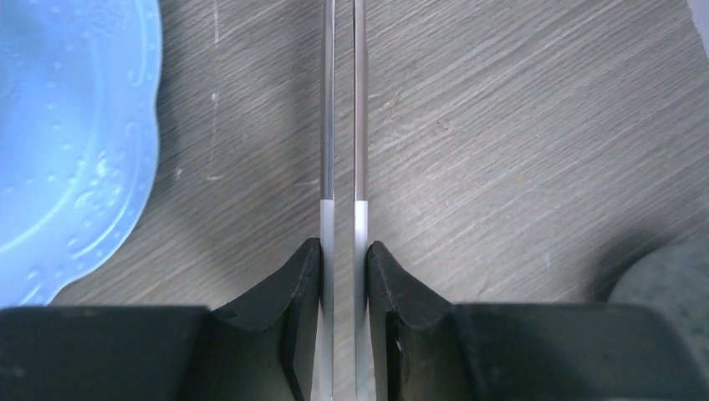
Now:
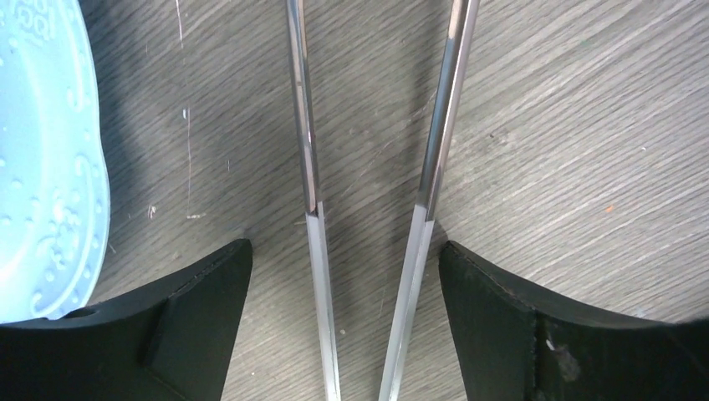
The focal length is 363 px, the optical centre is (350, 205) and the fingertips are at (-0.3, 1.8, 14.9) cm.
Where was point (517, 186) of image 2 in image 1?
[457, 160]
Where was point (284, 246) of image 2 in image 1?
[285, 203]
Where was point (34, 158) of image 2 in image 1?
[87, 125]
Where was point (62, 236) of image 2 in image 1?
[103, 188]
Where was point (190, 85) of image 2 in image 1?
[219, 76]
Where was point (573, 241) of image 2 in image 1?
[498, 201]
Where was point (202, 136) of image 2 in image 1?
[226, 114]
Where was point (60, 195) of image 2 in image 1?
[105, 154]
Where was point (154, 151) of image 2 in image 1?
[185, 124]
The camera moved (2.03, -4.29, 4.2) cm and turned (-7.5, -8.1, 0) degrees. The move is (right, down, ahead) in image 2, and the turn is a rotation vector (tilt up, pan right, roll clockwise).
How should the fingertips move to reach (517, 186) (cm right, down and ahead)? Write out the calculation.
In image 1: (457, 160)
Lens distortion: small
Corrected for the turn = (457, 160) rotated by (7.5, 8.1, 0) degrees = (519, 107)
Parallax in y = 107 − 186 = -79 px
Pixels from centre = 107 − 205 = -98 px
Depth = (focal length × move down − pixels from centre × move ahead) ÷ parallax = (363 × (-4.29) − (-98) × 4.2) ÷ (-79) = (-1557.27 − (-411.6)) ÷ (-79) = -1145.67 ÷ (-79) = 14.5 cm
Right of the camera = (x − centre x) × depth ÷ focal length = (517 − 350) × 14.5 ÷ 363 = 6.7 cm
Down from the camera = (y − centre y) × depth ÷ focal length = (186 − 205) × 14.5 ÷ 363 = -0.8 cm
Offset = (right, down, depth) − fingertips = (6.7, -0.8, 14.5) − (-0.3, 1.8, 14.9) = (7.0, -2.6, -0.4) cm
If I closed now, would that point be between the fingertips? no
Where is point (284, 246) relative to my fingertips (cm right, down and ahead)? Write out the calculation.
In image 1: (285, 203)
Lens distortion: small
Corrected for the turn = (285, 203) rotated by (7.5, 8.1, 0) degrees = (337, 155)
Parallax in y = 155 − 246 = -91 px
Pixels from centre = 155 − 205 = -50 px
Depth = (focal length × move down − pixels from centre × move ahead) ÷ parallax = (363 × (-4.29) − (-50) × 4.2) ÷ (-91) = (-1557.27 − (-210)) ÷ (-91) = -1347.27 ÷ (-91) = 14.8 cm
Right of the camera = (x − centre x) × depth ÷ focal length = (284 − 350) × 14.8 ÷ 363 = -2.7 cm
Down from the camera = (y − centre y) × depth ÷ focal length = (246 − 205) × 14.8 ÷ 363 = 1.7 cm
Offset = (right, down, depth) − fingertips = (-2.7, 1.7, 14.8) − (-0.3, 1.8, 14.9) = (-2.4, -0.1, -0.1) cm
If I closed now, would that point be between the fingertips? maybe
